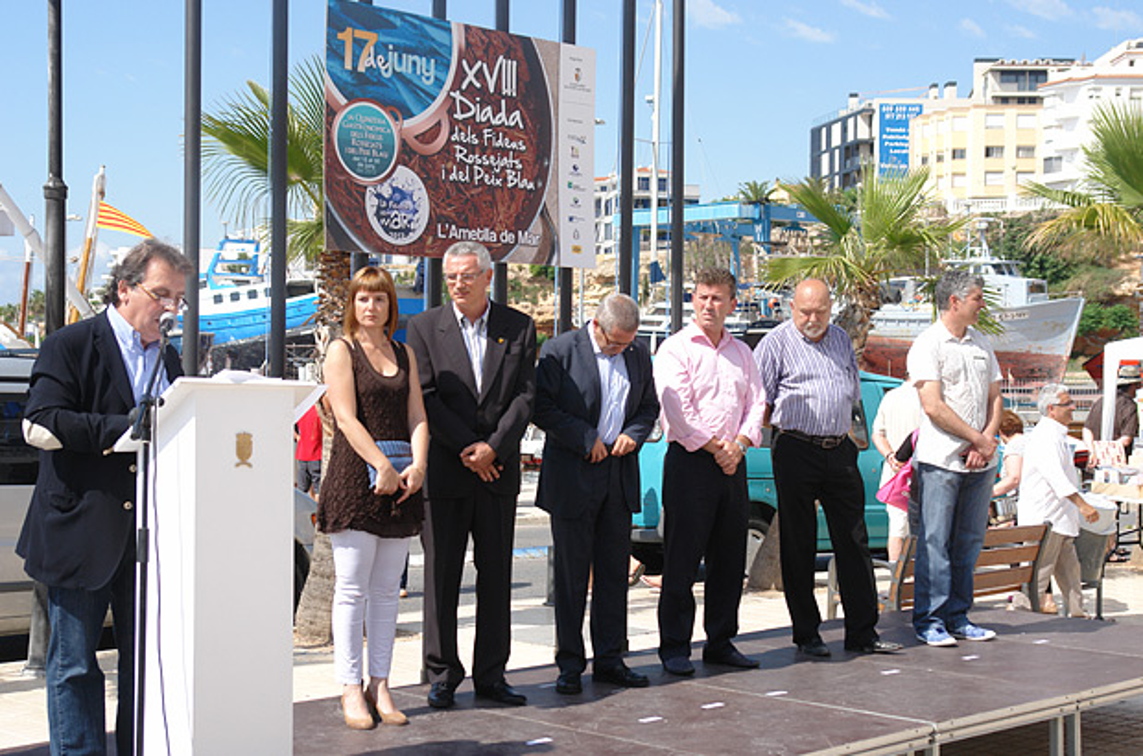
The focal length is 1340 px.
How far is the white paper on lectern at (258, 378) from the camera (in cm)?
432.0
